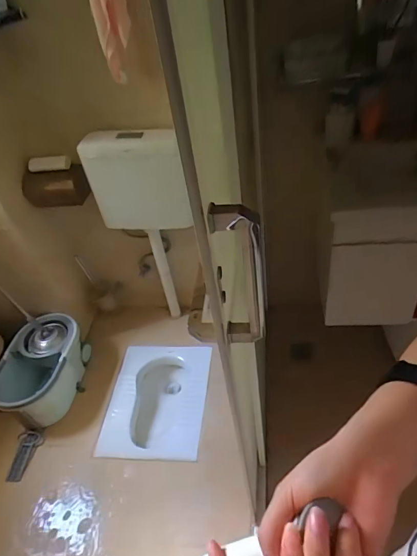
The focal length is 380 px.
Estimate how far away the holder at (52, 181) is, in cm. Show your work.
Edge pixels: (21, 188), (90, 188)
True size: about 26.0 cm
Size in pixels = 90 - 21 = 69 px
Distance from the camera = focal length * true size / size in pixels = 380 * 26.0 / 69 = 143.2 cm
